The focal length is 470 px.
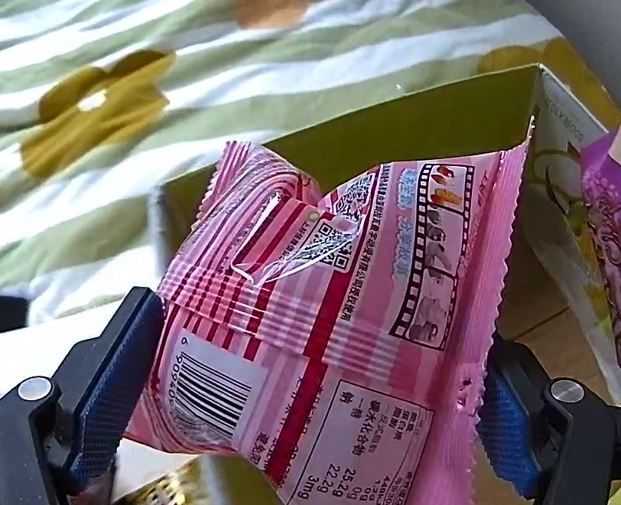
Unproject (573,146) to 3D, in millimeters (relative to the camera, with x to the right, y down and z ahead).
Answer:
(164, -60, 255)

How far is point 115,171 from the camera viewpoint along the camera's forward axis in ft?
1.994

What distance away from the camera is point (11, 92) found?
0.684 metres

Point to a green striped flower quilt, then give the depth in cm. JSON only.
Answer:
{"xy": [73, 74], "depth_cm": 69.9}

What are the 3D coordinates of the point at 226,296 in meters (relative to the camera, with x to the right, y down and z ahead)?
(-0.018, 0.010, 0.101)

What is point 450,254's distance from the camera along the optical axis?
0.096 meters

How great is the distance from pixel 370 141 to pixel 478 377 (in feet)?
0.662

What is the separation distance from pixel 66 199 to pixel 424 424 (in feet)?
2.079

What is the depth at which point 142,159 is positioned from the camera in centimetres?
61.4

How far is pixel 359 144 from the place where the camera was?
0.879 ft

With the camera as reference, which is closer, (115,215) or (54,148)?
(115,215)

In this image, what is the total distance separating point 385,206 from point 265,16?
77.1 cm

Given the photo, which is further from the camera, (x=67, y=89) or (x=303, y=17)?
(x=303, y=17)

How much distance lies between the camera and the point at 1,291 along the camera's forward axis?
0.556 metres

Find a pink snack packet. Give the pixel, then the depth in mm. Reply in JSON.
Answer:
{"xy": [334, 319], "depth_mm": 93}

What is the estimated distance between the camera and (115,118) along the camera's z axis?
25.47 inches

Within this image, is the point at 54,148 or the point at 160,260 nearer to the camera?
the point at 160,260

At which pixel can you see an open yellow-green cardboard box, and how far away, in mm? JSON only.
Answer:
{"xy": [380, 124], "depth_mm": 264}

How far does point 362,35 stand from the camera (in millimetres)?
741

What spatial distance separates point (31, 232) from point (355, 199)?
628 millimetres
